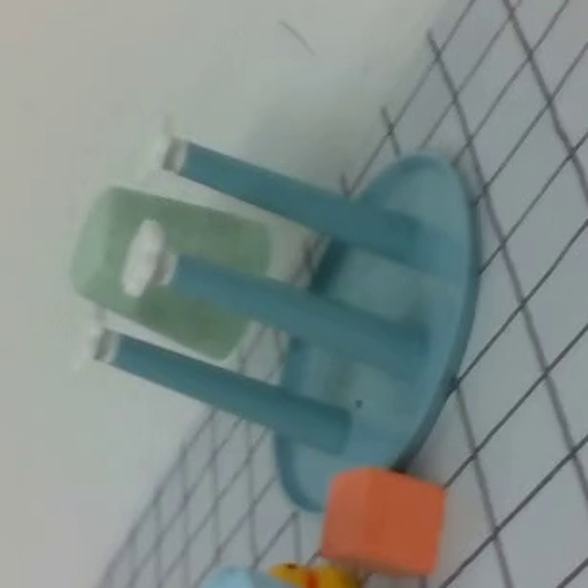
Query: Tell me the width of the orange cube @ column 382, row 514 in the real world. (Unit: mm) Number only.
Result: 43
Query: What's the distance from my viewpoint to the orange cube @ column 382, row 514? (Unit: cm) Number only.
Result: 42.4
